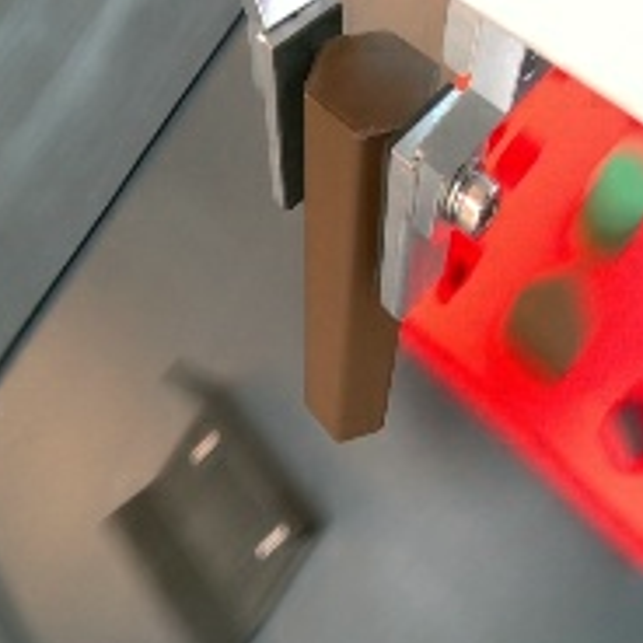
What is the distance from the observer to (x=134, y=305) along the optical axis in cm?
46.6

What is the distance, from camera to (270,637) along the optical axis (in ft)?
1.28

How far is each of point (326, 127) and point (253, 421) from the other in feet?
1.03

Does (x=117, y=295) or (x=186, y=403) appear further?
(x=117, y=295)

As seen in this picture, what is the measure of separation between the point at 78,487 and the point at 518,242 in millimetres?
370

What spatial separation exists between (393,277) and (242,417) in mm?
309

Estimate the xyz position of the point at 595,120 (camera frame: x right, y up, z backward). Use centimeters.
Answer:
(17.6, 9.7, -34.6)

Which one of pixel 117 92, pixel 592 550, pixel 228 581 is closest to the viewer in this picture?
pixel 592 550

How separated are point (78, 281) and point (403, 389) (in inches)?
11.65

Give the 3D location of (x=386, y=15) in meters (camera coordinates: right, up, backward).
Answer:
(0.054, 0.191, -0.454)

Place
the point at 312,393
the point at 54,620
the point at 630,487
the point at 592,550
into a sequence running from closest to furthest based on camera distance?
the point at 312,393
the point at 630,487
the point at 592,550
the point at 54,620

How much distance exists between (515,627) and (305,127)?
31.5cm

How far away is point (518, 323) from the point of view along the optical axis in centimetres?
28.8

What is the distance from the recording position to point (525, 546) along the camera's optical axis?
0.36 metres

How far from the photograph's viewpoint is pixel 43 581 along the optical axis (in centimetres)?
44.3

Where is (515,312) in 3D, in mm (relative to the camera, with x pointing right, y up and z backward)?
(104, 3, -289)

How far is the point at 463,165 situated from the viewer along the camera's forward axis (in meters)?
0.10

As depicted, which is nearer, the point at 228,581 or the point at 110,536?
the point at 228,581

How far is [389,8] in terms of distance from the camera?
0.45m

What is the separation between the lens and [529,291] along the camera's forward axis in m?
0.29

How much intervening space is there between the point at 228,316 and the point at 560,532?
271 millimetres

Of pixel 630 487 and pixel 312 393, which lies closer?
pixel 312 393

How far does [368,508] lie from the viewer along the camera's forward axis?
1.273 feet
